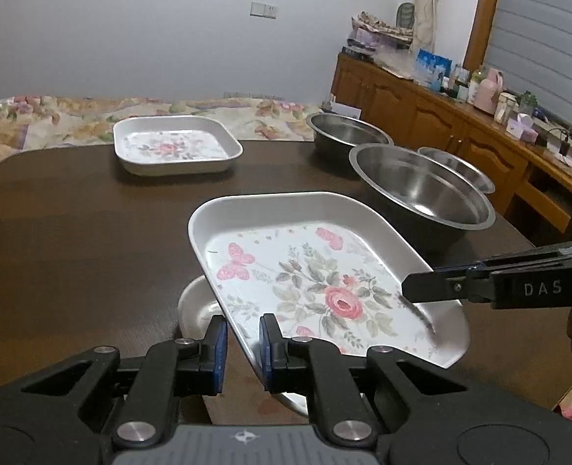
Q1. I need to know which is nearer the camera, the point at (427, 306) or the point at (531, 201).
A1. the point at (427, 306)

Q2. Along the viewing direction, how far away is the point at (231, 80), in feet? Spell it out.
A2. seven feet

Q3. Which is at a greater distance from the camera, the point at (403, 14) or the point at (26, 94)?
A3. the point at (403, 14)

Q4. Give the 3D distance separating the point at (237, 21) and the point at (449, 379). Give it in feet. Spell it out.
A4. seven feet

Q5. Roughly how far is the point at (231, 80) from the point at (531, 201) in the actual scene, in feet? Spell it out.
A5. six feet

